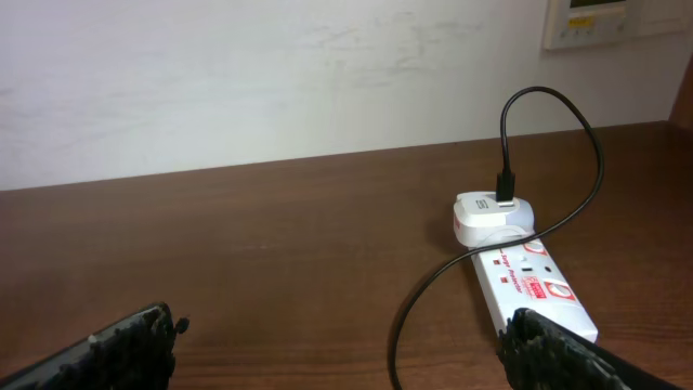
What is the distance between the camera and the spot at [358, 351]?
Estimated at 277 mm.
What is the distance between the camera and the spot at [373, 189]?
Estimated at 501 mm.
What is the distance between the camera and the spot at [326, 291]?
Estimated at 337 mm.
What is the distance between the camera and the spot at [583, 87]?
Estimated at 569 mm.
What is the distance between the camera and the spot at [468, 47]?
Estimated at 538 mm.
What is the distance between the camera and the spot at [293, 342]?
Estimated at 291 mm.
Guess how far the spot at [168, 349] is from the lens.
It's roughly 93 mm from the lens.
